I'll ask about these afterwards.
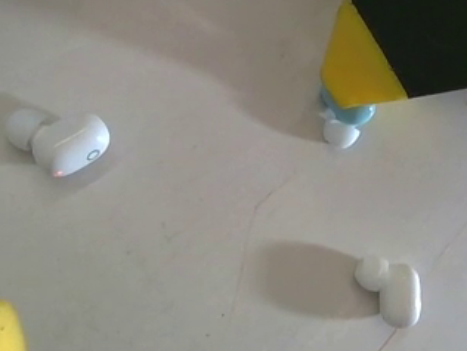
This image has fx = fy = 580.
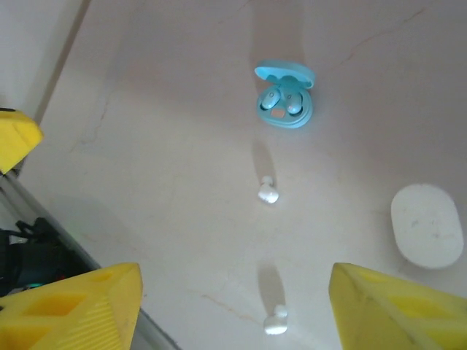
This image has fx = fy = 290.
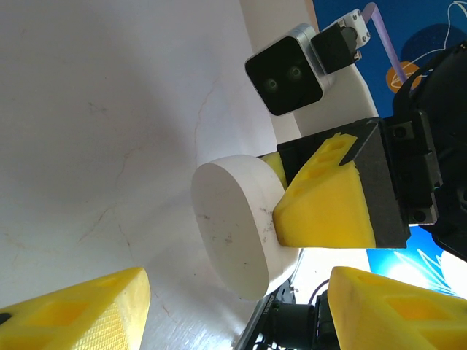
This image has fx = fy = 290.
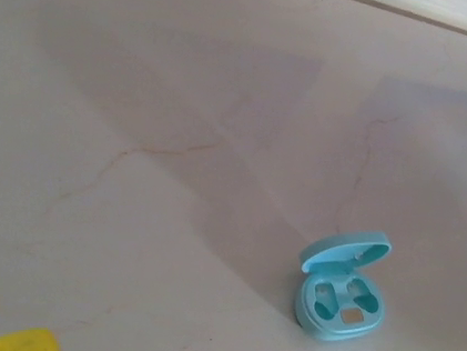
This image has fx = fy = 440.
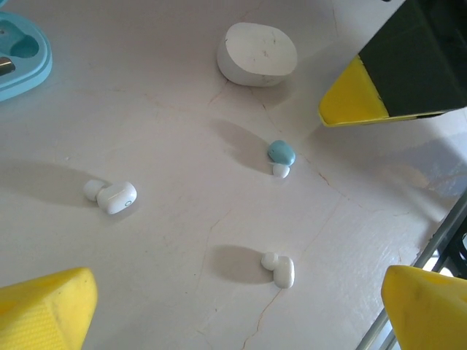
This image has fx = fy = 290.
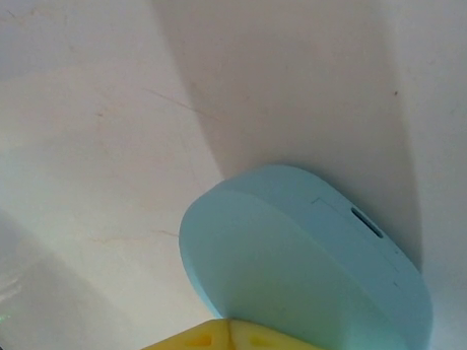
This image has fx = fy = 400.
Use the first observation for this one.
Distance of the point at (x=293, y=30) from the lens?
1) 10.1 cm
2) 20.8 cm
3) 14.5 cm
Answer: 2) 20.8 cm
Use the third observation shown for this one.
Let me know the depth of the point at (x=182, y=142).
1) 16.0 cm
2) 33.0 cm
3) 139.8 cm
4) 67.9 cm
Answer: 2) 33.0 cm
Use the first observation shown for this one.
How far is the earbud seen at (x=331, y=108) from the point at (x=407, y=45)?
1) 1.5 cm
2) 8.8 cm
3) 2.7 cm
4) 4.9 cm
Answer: 4) 4.9 cm
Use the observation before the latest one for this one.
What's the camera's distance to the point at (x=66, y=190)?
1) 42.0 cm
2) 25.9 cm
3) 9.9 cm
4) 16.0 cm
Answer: 4) 16.0 cm
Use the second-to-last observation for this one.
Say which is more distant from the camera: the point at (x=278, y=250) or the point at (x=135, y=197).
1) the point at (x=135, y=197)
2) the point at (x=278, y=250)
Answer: 2) the point at (x=278, y=250)
